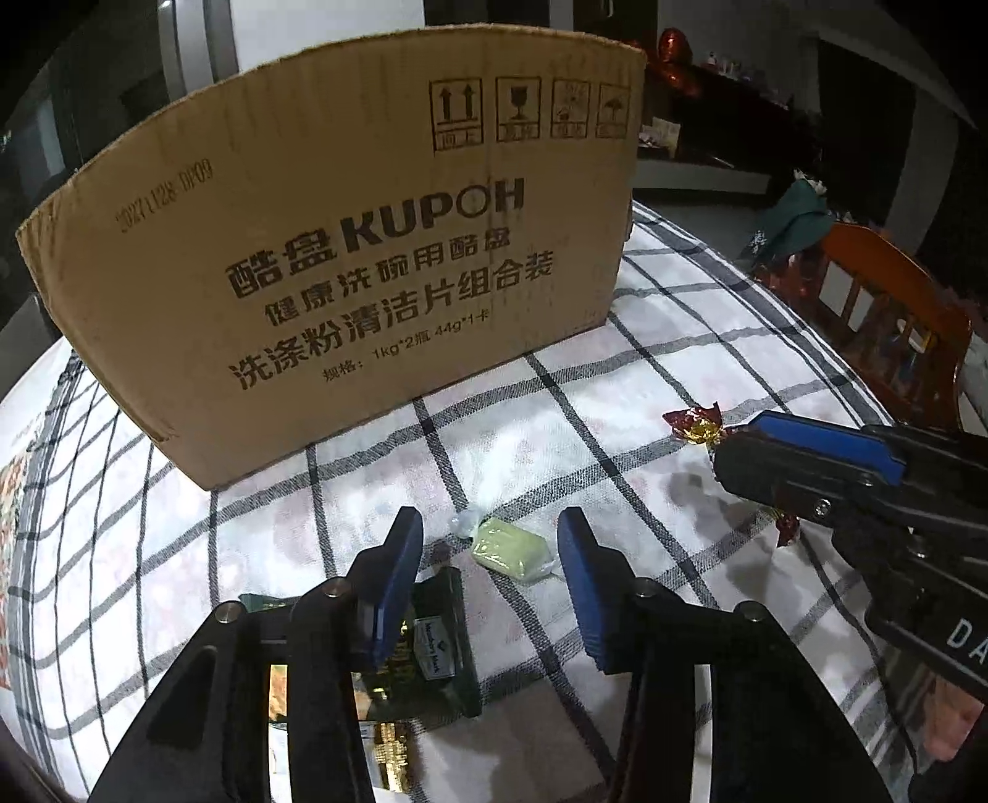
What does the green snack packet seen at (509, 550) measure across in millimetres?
17 mm
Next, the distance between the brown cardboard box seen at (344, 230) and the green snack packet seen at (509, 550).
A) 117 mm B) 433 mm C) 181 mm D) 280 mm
A
